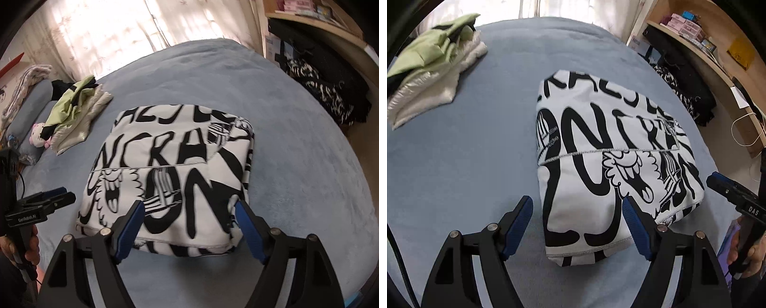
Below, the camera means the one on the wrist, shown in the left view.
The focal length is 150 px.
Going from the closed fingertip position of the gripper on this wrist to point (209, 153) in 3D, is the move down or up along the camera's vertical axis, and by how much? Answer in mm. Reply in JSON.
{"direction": "up", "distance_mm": 50}

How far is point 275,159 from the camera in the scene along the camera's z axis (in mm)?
212

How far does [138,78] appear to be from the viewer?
0.595 meters

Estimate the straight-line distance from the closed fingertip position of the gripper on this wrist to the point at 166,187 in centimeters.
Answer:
6.7

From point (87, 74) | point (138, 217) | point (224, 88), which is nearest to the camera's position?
point (138, 217)

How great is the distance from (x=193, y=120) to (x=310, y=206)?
24.4 centimetres

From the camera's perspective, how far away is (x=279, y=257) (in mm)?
50

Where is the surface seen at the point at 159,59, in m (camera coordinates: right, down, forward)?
(-0.181, -0.615, 0.696)

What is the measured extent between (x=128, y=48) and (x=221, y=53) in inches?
35.10

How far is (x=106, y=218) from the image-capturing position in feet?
0.616

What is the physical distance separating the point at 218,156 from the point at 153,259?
6.85 inches

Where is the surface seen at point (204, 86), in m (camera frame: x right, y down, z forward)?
(0.045, -0.234, 0.397)

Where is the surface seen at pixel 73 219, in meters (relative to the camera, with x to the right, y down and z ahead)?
(-0.272, 0.131, 0.241)

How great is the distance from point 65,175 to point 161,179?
0.402m

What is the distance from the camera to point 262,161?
0.218 metres

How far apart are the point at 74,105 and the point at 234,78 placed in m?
0.559

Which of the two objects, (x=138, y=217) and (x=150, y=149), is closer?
(x=138, y=217)

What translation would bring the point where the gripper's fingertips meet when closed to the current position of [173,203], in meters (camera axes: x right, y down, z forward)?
(-0.022, 0.014, 0.046)

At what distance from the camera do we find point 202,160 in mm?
199

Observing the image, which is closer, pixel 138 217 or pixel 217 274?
pixel 138 217

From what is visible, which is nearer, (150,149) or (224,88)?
(150,149)

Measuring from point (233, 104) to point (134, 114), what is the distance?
0.755 feet

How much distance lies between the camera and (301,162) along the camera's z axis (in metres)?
0.194

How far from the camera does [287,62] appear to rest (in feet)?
1.842

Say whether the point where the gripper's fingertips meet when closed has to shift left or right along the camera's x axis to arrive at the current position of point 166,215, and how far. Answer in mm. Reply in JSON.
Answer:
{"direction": "left", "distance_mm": 29}

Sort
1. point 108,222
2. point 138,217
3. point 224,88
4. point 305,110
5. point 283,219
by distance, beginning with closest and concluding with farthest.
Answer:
point 138,217
point 283,219
point 108,222
point 305,110
point 224,88

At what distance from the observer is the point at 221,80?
1.292 feet
